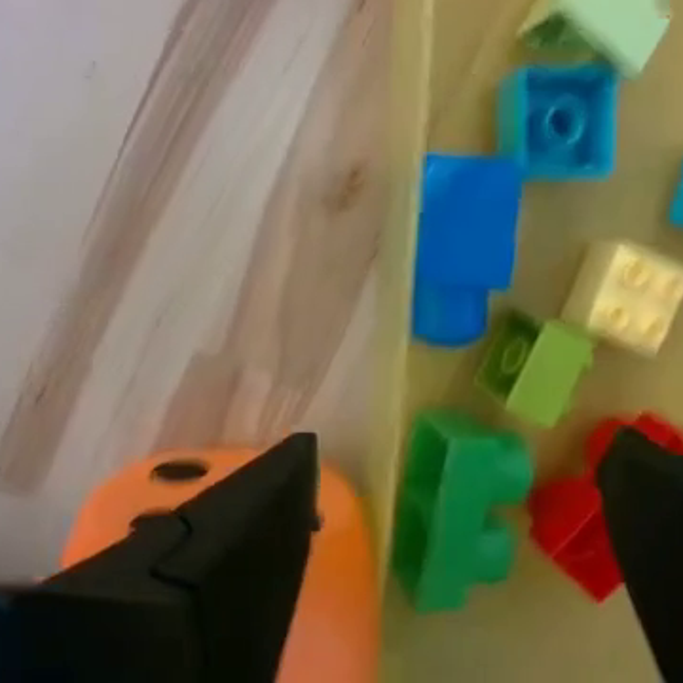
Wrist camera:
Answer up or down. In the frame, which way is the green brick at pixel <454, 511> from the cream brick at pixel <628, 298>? down
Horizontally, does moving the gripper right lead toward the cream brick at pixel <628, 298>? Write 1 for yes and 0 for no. 1
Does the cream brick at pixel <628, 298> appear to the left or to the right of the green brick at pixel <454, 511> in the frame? right
